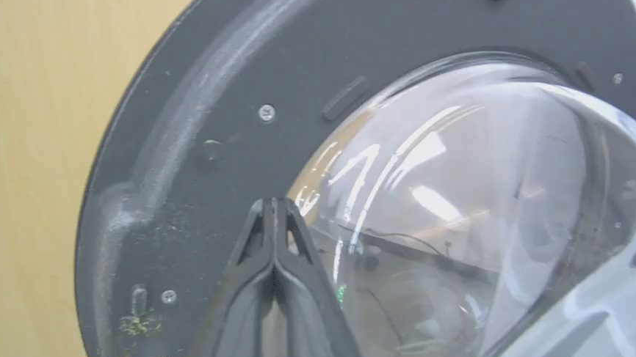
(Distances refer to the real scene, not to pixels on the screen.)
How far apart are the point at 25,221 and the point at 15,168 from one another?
0.076 metres

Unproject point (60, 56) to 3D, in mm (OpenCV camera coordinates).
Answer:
(-357, -170, 461)

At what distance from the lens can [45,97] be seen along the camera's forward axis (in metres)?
0.450

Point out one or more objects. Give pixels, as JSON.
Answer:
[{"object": "washing machine door", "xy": [226, 116]}]

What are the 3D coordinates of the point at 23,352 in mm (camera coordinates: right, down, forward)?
(-447, 266, 482)

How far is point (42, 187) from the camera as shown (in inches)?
18.46

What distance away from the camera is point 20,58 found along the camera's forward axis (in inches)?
16.40

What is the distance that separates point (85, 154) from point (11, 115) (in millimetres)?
115

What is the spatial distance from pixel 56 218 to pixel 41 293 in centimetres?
12.1

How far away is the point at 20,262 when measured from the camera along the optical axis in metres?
0.459

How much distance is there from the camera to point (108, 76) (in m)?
0.527

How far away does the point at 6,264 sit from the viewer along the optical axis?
44.2 centimetres

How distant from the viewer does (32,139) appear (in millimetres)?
446

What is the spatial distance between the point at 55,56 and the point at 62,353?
1.580 feet

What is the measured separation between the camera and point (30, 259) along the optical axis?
0.472m

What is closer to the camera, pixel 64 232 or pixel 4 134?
pixel 4 134
